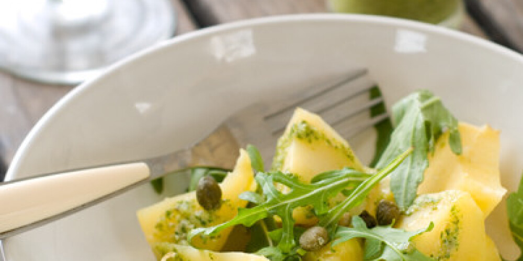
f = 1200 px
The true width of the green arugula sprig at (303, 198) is 23 millimeters.
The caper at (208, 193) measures 8 millimeters across.
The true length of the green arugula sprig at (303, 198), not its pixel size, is 75 millimeters.
